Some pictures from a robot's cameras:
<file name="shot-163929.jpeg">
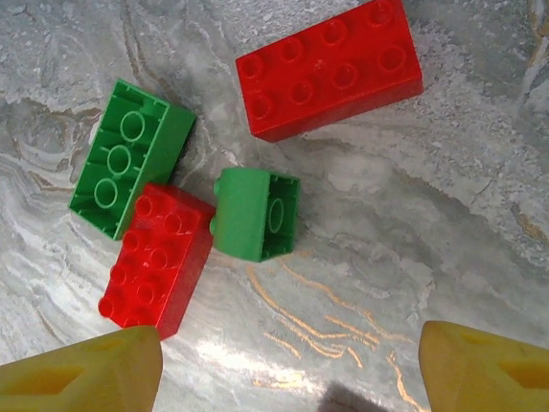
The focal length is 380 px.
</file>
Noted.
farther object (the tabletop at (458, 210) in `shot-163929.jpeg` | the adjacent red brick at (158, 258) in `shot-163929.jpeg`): the adjacent red brick
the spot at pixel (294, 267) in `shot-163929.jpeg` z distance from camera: 16 centimetres
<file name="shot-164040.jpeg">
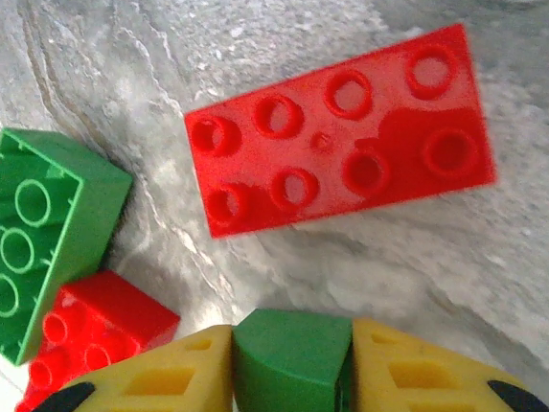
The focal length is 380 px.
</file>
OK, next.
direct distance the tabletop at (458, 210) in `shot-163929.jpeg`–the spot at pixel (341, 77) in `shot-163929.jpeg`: 6 centimetres
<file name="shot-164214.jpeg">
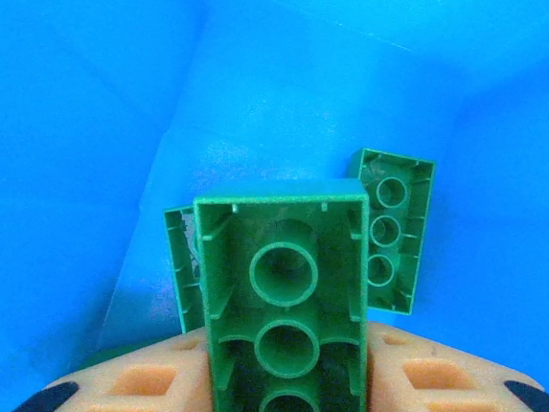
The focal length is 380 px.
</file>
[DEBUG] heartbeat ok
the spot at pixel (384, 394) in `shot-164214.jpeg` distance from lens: 7 centimetres
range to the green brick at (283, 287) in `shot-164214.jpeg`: 8 centimetres
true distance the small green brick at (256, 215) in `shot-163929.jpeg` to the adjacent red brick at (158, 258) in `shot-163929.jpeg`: 5 centimetres
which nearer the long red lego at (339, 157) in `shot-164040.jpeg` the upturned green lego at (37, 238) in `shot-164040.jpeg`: the long red lego
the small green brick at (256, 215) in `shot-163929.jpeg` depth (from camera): 13 centimetres
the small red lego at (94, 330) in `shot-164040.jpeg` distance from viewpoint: 11 centimetres
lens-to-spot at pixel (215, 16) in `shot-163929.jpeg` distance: 17 centimetres
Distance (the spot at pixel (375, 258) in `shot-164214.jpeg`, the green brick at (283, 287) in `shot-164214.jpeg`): 9 centimetres
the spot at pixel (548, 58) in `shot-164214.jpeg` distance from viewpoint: 13 centimetres
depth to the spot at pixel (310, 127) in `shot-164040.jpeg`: 8 centimetres
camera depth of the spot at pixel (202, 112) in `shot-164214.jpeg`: 17 centimetres
